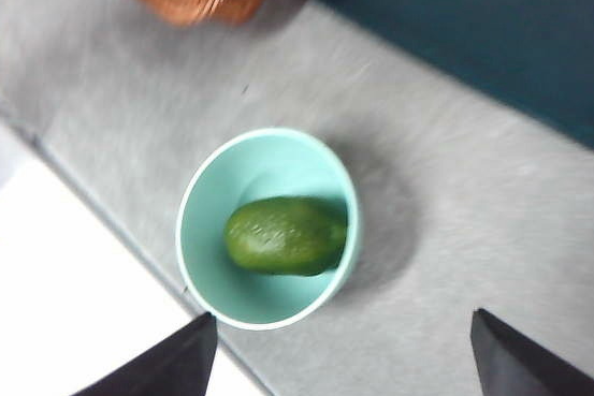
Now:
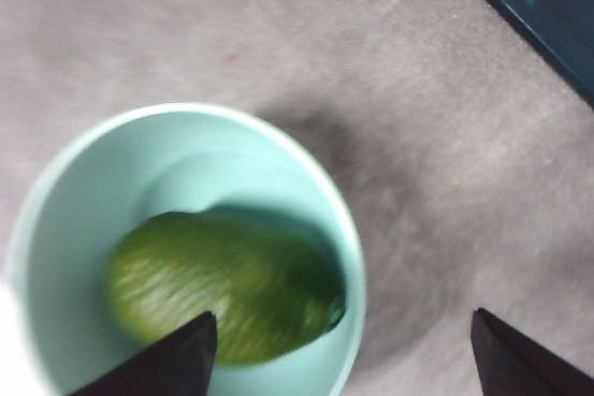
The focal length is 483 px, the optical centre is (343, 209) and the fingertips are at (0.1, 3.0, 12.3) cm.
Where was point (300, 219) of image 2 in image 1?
[328, 196]
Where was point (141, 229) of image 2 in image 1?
[239, 209]
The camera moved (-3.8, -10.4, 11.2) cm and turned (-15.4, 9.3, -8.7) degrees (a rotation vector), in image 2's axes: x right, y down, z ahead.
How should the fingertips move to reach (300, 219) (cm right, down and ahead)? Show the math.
Same point in image 1: (328, 196)
Lens distortion: small
Without the rotation = (328, 196) rotated by (15.4, -9.3, 8.7) degrees = (258, 52)
Shift in y = 52 - 219 = -167 px
Pixels from centre = 52 - 209 = -157 px
Depth = (focal length * move down - pixels from centre * move ahead) / shift = (483 * (-10.4) - (-157) * 11.2) / (-167) = (-5023.2 - (-1758.4)) / (-167) = -3264.8 / (-167) = 19.5 cm
Right of the camera = (x - centre x) * depth / focal length = (300 - 343) * 19.5 / 483 = -1.7 cm
Down from the camera = (y - centre y) * depth / focal length = (219 - 209) * 19.5 / 483 = 0.4 cm
Offset = (right, down, depth) - fingertips = (-1.7, 0.4, 19.5) - (0.1, 3.0, 12.3) = (-1.8, -2.6, 7.2) cm
Between the fingers? no
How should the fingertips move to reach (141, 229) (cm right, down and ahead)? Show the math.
Same point in image 1: (239, 209)
Lens distortion: small
Without the rotation = (239, 209) rotated by (15.4, -9.3, 8.7) degrees = (158, 49)
Shift in y = 49 - 229 = -180 px
Pixels from centre = 49 - 209 = -160 px
Depth = (focal length * move down - pixels from centre * move ahead) / shift = (483 * (-10.4) - (-160) * 11.2) / (-180) = (-5023.2 - (-1792)) / (-180) = -3231.2 / (-180) = 18.0 cm
Right of the camera = (x - centre x) * depth / focal length = (141 - 343) * 18.0 / 483 = -7.5 cm
Down from the camera = (y - centre y) * depth / focal length = (229 - 209) * 18.0 / 483 = 0.7 cm
Offset = (right, down, depth) - fingertips = (-7.5, 0.7, 18.0) - (0.1, 3.0, 12.3) = (-7.6, -2.3, 5.7) cm
Between the fingers? no
